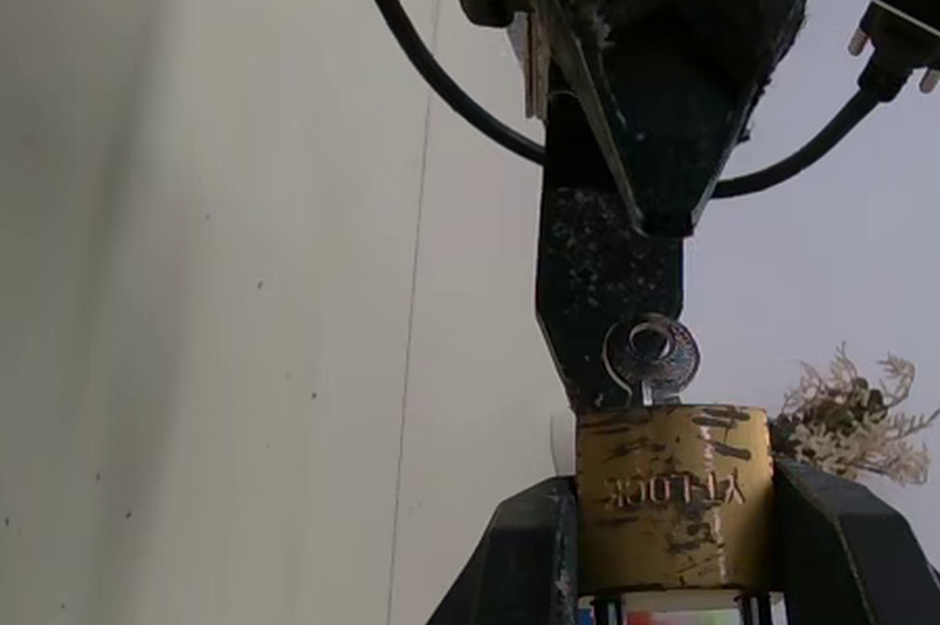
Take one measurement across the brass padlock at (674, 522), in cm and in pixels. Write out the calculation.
Actual span ≈ 2.2 cm
Edges: (673, 404), (676, 590)
Span in pixels = √((676 − 673)² + (590 − 404)²) = 186 px
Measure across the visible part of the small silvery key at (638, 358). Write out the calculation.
Actual span ≈ 1.3 cm
Edges: (603, 362), (698, 353)
Span in pixels = √((698 − 603)² + (362 − 353)²) = 95 px
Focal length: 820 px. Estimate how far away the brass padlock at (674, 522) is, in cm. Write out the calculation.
Distance from the camera = focal length × actual span / span in pixels = 820 × 2.2 / 186 = 9.7 cm
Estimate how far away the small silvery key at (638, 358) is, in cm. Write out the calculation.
Distance from the camera = focal length × actual span / span in pixels = 820 × 1.3 / 95 = 11.2 cm
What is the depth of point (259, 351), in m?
0.281
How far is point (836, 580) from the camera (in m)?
0.076
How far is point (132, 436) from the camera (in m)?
0.217
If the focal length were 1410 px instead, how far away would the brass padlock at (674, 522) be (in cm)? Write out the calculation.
Distance from the camera = focal length × actual span / span in pixels = 1410 × 2.2 / 186 = 16.7 cm
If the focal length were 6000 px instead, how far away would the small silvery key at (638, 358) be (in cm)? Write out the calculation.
Distance from the camera = focal length × actual span / span in pixels = 6000 × 1.3 / 95 = 82.1 cm
